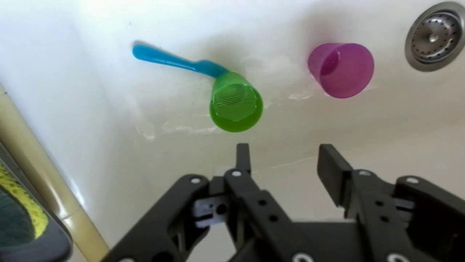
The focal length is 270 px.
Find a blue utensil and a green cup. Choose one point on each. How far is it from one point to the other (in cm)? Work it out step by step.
Blue utensil: pixel (147, 54), depth ≈ 40.2 cm
Green cup: pixel (236, 102), depth ≈ 39.9 cm
Offset in the image plane ≈ 15.3 cm
Depth offset = 40.2 - 39.9 = 0.3 cm
Total distance = √(offset in the image plane² + depth offset²) = √(15.3² + 0.3²) = 15.3 cm
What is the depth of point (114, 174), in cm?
40.7
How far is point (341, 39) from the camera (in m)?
0.428
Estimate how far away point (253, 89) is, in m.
0.379
